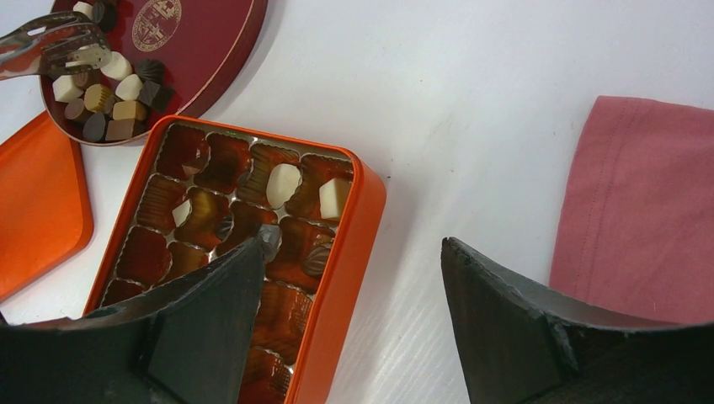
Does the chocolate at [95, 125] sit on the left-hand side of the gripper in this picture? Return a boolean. True
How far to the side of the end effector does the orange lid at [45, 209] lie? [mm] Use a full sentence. Lining my fingers up with the orange lid at [45, 209] takes a sideways move of 335 millimetres left.
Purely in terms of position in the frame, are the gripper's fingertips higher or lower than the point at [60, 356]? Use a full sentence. The gripper's fingertips are higher in the frame.
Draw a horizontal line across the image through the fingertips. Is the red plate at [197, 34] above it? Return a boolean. True.
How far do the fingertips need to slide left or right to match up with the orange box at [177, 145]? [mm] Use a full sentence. The sideways correction needed to align the end effector with the orange box at [177, 145] is 140 millimetres left.
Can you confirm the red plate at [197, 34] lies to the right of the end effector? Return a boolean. False
